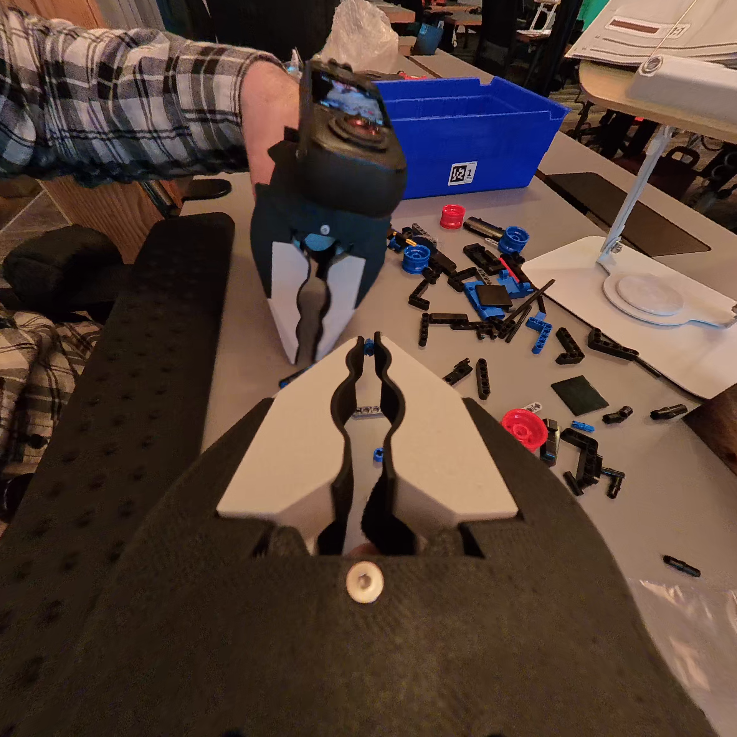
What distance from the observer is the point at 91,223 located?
24.07 inches

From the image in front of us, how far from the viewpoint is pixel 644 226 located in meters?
0.438

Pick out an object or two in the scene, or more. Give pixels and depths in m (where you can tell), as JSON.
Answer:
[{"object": "bright blue bin", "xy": [470, 135], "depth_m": 0.418}, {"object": "sleeve", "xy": [119, 99], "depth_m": 0.239}, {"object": "small blue pin", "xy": [368, 346]}, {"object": "grey tabletop", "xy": [658, 498], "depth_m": 0.210}]

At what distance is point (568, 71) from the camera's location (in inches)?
75.57

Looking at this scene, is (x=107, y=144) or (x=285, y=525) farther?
(x=107, y=144)

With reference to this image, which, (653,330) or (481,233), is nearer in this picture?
(653,330)

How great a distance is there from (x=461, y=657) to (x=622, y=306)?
1.271ft

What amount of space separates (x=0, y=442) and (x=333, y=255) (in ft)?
0.879

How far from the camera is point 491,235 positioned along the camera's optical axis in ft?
1.332

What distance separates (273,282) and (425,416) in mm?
172

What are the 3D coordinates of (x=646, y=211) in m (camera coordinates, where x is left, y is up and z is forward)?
(-0.419, 0.236, 0.465)

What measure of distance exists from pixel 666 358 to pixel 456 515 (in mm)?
339

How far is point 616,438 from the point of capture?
0.237 m

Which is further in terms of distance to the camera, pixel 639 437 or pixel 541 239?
pixel 541 239

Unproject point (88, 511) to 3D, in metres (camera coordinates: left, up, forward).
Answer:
(0.165, -0.084, 0.182)

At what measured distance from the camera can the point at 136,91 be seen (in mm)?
235

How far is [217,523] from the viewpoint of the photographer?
0.201ft

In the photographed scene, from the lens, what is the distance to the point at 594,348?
29.2 centimetres
